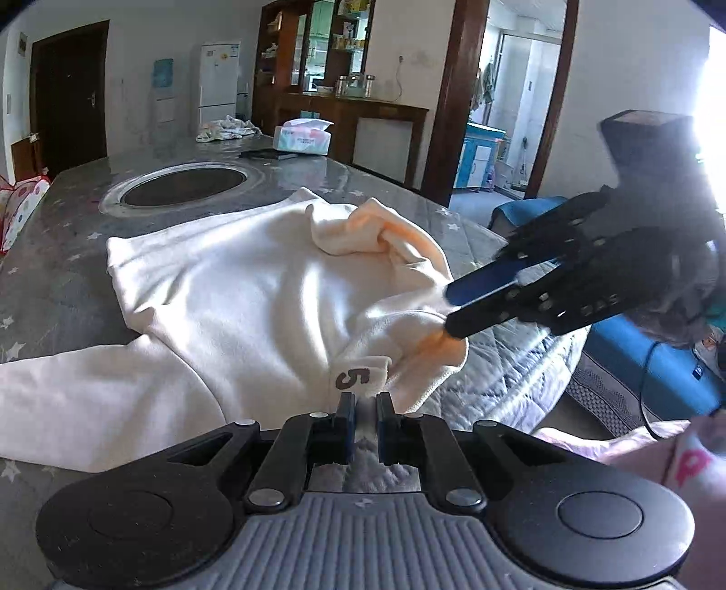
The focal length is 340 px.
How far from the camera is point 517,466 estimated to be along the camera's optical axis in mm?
67

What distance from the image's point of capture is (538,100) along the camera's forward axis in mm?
2931

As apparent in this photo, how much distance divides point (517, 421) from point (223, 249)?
305 millimetres

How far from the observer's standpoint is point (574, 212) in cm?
19.8

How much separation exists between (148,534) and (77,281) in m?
0.34

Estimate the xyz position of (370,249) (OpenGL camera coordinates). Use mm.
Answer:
(4, 67, -320)

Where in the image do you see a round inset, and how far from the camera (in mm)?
(181,186), 496 mm

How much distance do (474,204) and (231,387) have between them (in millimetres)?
2956

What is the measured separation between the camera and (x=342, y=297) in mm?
270

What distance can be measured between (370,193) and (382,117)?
1657mm

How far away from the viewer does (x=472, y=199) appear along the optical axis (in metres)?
2.87

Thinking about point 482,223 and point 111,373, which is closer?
point 111,373

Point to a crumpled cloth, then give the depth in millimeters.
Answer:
[224, 128], 864 millimeters

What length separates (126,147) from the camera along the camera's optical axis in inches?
115.15

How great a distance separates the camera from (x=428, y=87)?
1880 millimetres

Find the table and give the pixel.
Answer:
(54, 254)

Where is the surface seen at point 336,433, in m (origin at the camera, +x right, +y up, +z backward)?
(-0.009, -0.036, -0.101)

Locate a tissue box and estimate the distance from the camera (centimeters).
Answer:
(303, 139), 66.3 centimeters

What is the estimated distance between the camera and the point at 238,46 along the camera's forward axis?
2.72 m

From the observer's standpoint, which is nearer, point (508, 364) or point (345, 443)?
point (345, 443)

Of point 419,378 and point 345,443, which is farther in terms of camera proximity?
point 419,378
